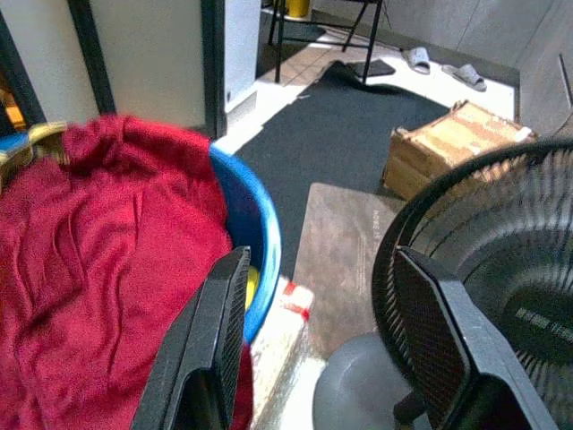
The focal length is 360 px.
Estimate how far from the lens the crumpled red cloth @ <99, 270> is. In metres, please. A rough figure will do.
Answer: 0.28
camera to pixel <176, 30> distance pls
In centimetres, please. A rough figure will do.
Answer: 98
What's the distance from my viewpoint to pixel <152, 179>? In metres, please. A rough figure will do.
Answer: 0.37
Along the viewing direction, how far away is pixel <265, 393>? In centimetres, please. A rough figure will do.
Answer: 50
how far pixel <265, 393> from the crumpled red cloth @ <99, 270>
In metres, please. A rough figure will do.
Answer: 0.33
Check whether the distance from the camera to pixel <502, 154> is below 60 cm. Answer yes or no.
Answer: Yes.
